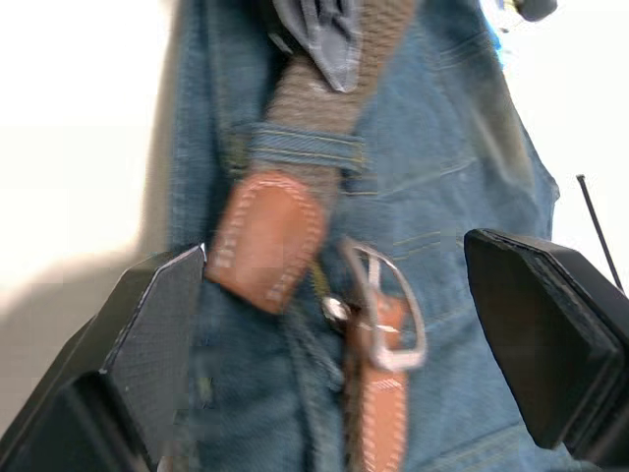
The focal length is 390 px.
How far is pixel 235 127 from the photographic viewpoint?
119 mm

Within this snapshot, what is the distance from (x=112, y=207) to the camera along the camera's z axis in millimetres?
101

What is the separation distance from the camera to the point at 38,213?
9.0 cm

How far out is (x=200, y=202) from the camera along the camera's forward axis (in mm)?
111

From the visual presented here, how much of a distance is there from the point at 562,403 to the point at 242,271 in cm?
7.4

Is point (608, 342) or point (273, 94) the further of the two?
point (273, 94)

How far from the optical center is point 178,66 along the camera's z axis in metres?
0.123

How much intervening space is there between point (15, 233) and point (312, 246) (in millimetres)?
71

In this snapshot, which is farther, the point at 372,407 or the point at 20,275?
the point at 372,407

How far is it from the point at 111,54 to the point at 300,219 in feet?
0.240

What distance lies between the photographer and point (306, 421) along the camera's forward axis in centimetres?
10.1

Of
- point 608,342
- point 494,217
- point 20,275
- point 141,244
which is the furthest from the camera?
point 494,217

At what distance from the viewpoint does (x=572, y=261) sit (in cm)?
7.1

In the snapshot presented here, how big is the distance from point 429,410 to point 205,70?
14.5cm

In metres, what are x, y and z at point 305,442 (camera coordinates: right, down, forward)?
(-0.002, 0.054, 0.100)

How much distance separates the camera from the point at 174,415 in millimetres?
83

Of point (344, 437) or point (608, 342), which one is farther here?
point (344, 437)

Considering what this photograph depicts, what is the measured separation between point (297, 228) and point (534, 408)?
0.069m

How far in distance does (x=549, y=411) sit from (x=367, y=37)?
4.86 inches

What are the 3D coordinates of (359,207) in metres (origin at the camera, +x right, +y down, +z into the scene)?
(0.019, -0.010, 0.157)

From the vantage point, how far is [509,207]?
0.263 metres

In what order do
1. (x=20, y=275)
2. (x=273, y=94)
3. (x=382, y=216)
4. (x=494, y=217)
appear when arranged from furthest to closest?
1. (x=494, y=217)
2. (x=382, y=216)
3. (x=273, y=94)
4. (x=20, y=275)

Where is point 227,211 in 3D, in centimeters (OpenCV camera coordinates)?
(-2.3, -0.6, 10.7)
